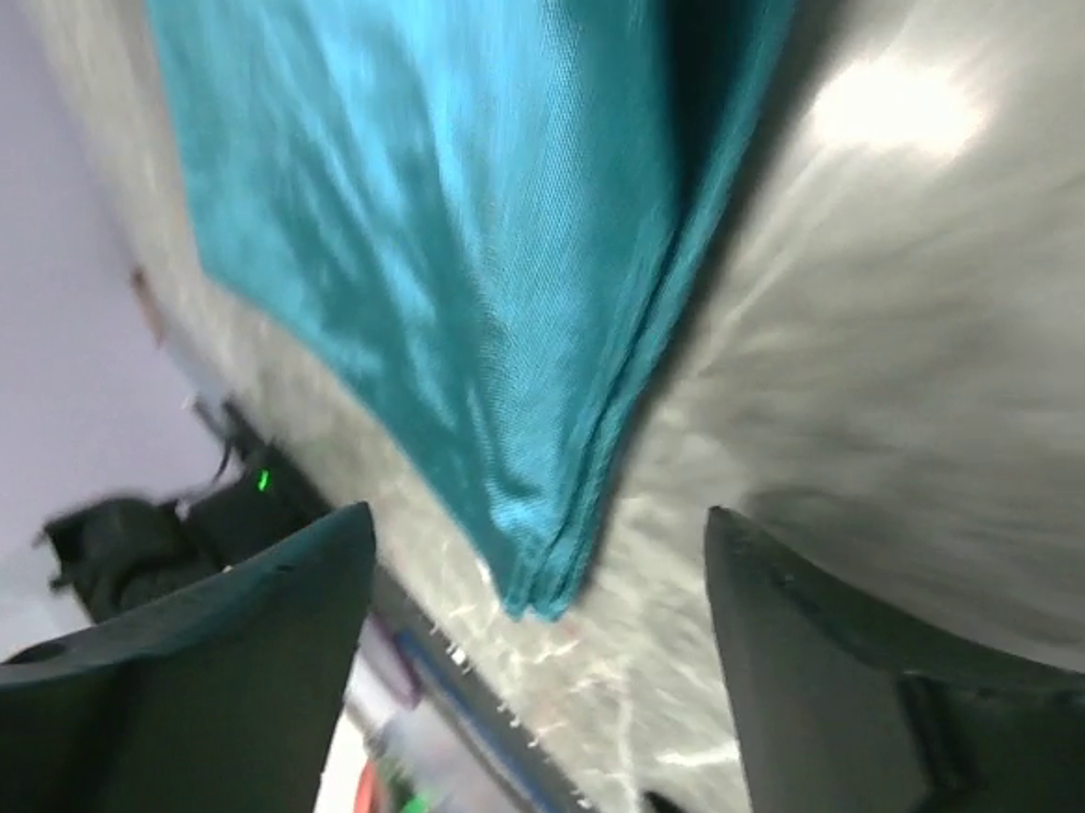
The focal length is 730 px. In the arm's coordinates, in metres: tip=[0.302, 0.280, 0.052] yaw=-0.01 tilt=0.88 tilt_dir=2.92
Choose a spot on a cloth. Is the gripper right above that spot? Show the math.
Cloth: at (466, 188)
Where the gripper would land: (657, 451)
Error right in the picture ≈ -0.061 m
Error up in the picture ≈ 0.044 m
Picture right, in the arm's axes = (cos(yaw), sin(yaw)) = (cos(-0.01), sin(-0.01)) = (1.000, -0.010)
Picture up, in the arm's axes = (-sin(yaw), cos(yaw)) = (0.010, 1.000)
Move = error right × picture right + error up × picture up = -0.061 × (1.000, -0.010) + 0.044 × (0.010, 1.000) = (-0.061, 0.045) m
Goal = tip + move = (0.302, 0.280) + (-0.061, 0.045) = (0.241, 0.325) m
Distance to move = √((-0.061)² + 0.045²) = 0.076 m
Lined up (within 0.02 m)? 0.076 ≥ 0.02, so no
